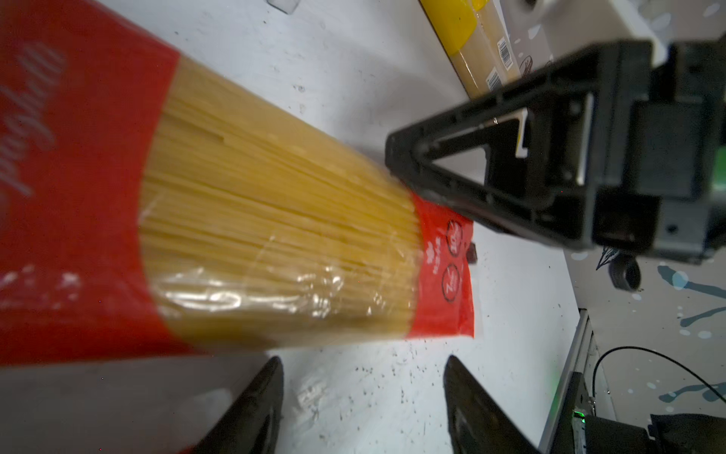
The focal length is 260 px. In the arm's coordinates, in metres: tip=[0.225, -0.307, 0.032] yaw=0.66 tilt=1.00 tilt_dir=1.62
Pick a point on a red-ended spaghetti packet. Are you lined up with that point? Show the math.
Red-ended spaghetti packet: at (197, 227)
Where the gripper would land if lowered straight down: (321, 359)
Offset right in the picture ≈ -0.058 m
Offset up in the picture ≈ 0.039 m
Picture right, in the arm's axes = (cos(yaw), sin(yaw)) = (cos(0.66), sin(0.66)) = (0.790, 0.613)
Picture up, in the arm's axes = (-sin(yaw), cos(yaw)) = (-0.613, 0.790)
Move = offset right · picture right + offset up · picture up = -0.058 · (0.790, 0.613) + 0.039 · (-0.613, 0.790) = (-0.070, -0.005) m
New position = tip + move = (0.225, -0.307) + (-0.070, -0.005) = (0.155, -0.312) m
Length of the move = √((-0.070)² + (-0.005)²) = 0.070 m
Lined up (within 0.02 m)? 0.070 ≥ 0.02, so no
